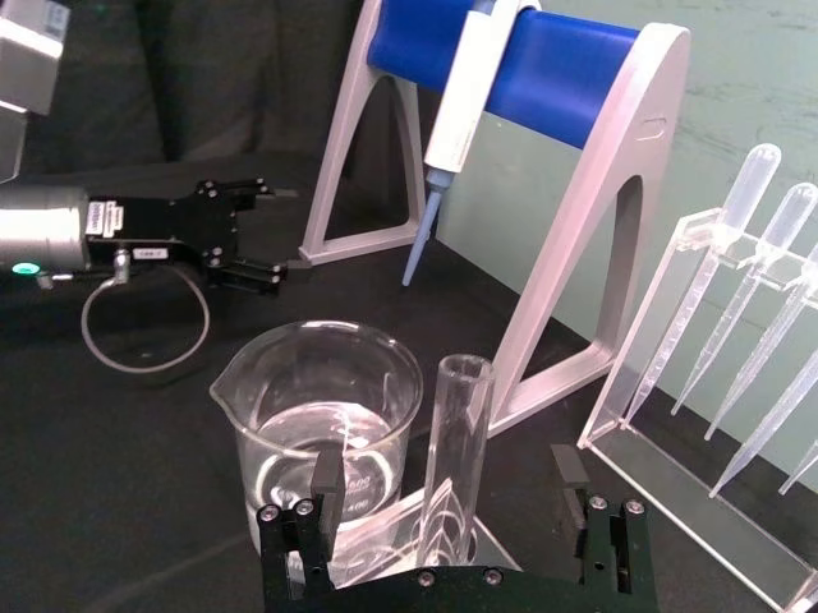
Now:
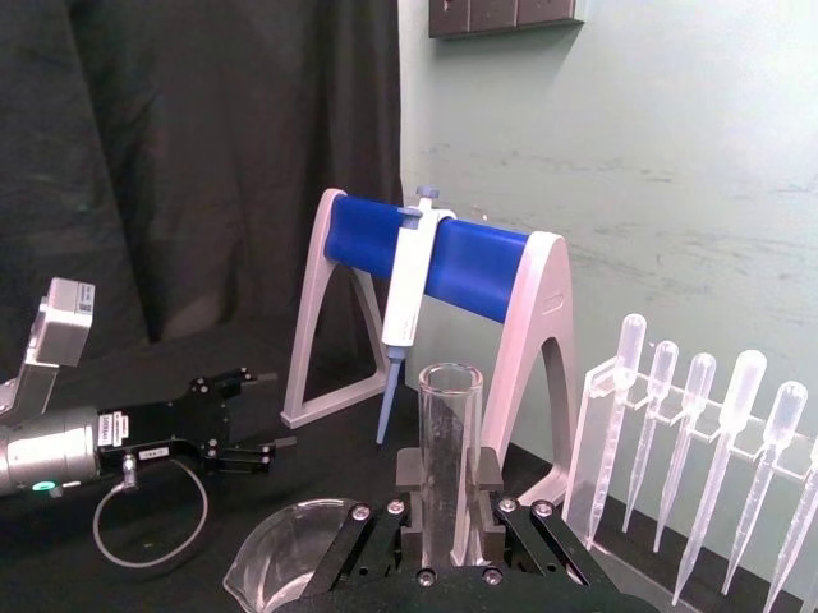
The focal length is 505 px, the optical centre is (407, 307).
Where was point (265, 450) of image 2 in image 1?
[275, 269]
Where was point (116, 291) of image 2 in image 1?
[130, 94]
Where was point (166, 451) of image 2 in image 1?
[165, 253]
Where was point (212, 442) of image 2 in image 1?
[217, 251]
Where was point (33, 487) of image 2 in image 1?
[14, 268]
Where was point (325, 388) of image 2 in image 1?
[350, 230]
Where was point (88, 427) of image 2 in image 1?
[75, 209]
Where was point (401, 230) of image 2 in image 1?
[471, 15]
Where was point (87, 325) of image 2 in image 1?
[55, 55]
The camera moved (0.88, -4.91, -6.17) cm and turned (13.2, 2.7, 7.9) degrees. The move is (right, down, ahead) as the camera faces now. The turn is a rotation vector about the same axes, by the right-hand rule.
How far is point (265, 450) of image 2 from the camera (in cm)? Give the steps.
In image 1: (275, 269)
Lens distortion: small
Without the rotation = (275, 269) rotated by (-13.2, -2.7, -7.9) degrees = (251, 407)
Shift in y = 407 − 450 = -43 px
Pixels from centre = 407 − 307 = 100 px
Depth = (focal length × move down − pixels from centre × move ahead) ÷ shift = (505 × (-4.91) − 100 × (-6.17)) ÷ (-43) = (-2479.55 − (-617)) ÷ (-43) = -1862.55 ÷ (-43) = 43.3 cm
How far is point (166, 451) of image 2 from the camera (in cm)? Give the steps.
In image 1: (165, 253)
Lens distortion: small
Without the rotation = (165, 253) rotated by (-13.2, -2.7, -7.9) degrees = (135, 406)
Shift in y = 406 − 451 = -45 px
Pixels from centre = 406 − 307 = 99 px
Depth = (focal length × move down − pixels from centre × move ahead) ÷ shift = (505 × (-4.91) − 99 × (-6.17)) ÷ (-45) = (-2479.55 − (-610.83)) ÷ (-45) = -1868.72 ÷ (-45) = 41.5 cm
